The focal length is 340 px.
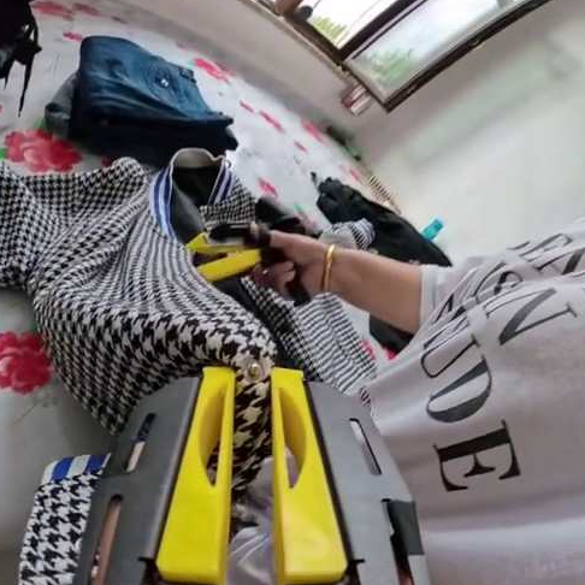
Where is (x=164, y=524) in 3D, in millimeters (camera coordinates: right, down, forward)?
(-27, 48, 57)

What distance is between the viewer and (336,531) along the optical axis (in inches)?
2.39

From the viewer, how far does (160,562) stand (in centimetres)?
4.9

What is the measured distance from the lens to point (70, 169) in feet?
1.436

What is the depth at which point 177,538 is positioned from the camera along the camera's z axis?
0.054 meters

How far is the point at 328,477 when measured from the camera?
0.075 meters

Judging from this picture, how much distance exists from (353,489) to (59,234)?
15.61 inches

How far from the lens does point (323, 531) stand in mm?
60

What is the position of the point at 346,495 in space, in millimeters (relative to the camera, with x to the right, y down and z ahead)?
(13, 46, 69)

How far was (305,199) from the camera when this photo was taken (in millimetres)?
987

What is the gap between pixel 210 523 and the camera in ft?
0.194

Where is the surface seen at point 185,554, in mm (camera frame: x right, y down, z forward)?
(-21, 51, 51)

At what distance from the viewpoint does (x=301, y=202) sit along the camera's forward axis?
3.119 ft
